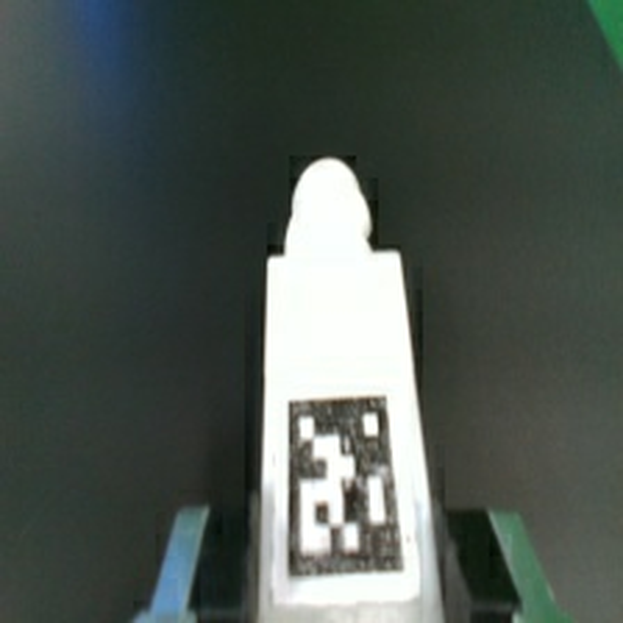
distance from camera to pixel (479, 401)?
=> Its depth is about 12.3 cm.
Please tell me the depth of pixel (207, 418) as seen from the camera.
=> 12.0 cm from the camera.
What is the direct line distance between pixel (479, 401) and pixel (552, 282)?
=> 3.9 cm
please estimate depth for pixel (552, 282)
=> It's roughly 14.0 cm from the lens.
